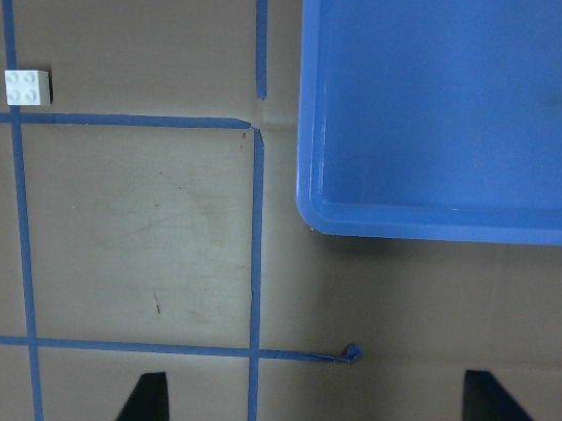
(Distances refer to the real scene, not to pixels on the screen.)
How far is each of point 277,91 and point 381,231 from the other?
0.542ft

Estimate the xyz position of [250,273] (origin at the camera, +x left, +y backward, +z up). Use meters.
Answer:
(0.032, -0.499, -0.065)

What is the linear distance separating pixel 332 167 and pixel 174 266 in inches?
7.56

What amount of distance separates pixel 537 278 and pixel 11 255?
0.54 m

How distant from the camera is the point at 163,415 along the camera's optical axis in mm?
140

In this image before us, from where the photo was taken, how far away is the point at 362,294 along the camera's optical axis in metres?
0.50

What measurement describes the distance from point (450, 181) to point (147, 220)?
0.998 ft

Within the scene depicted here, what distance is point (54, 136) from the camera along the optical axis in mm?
480

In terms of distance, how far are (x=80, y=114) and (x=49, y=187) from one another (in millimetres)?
82

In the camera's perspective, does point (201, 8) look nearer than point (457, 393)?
Yes

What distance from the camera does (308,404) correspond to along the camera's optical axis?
0.53 m

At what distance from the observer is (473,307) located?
49.4cm

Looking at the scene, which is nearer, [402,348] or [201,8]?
[201,8]

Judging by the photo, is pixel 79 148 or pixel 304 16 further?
pixel 79 148

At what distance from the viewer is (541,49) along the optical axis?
17.32 inches

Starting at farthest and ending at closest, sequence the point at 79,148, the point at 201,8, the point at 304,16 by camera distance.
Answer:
the point at 79,148, the point at 201,8, the point at 304,16

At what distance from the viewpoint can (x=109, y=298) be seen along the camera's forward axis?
0.51 meters

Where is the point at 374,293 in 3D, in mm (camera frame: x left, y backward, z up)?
(-95, -497, -85)

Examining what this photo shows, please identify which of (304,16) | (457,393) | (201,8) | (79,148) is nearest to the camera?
(304,16)

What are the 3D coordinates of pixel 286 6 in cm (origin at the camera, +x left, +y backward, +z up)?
(-0.5, -44.6, 18.9)

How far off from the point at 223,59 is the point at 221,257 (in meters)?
0.20

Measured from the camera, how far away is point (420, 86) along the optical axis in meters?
0.45

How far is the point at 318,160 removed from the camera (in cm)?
46.6
